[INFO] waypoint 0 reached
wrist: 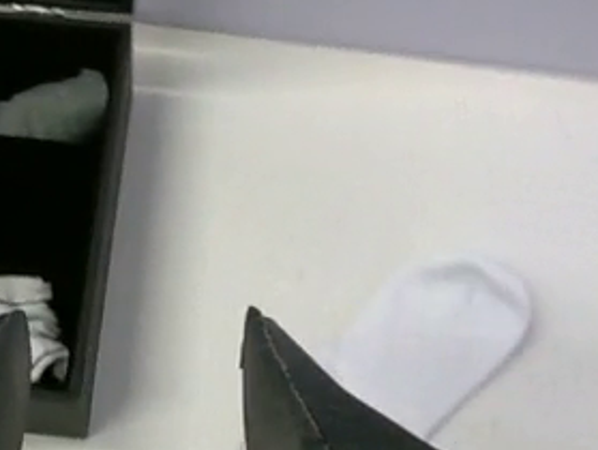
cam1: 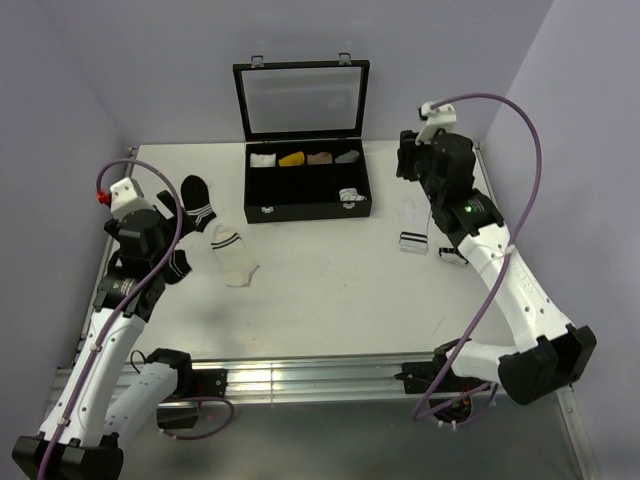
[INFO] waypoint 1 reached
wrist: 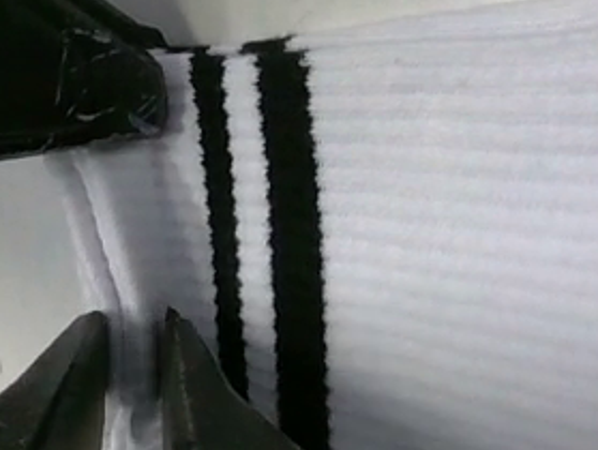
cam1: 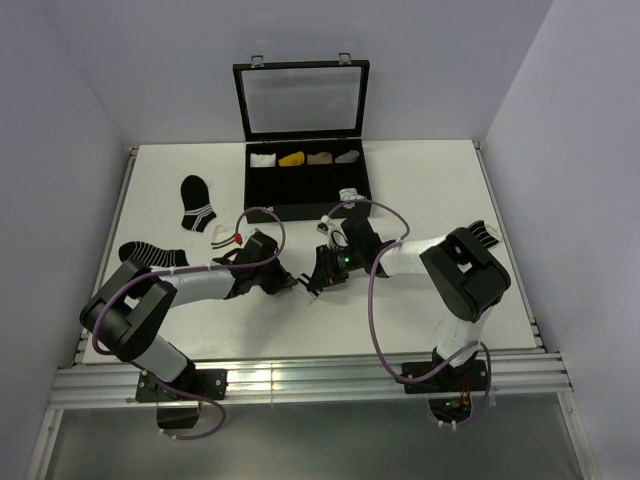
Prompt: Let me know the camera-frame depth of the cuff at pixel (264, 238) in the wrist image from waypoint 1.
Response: 5.7 in

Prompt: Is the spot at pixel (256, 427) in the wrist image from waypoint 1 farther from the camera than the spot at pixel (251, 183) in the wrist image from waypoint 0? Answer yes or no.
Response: no

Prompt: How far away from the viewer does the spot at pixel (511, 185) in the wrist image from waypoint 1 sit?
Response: 4.5 in

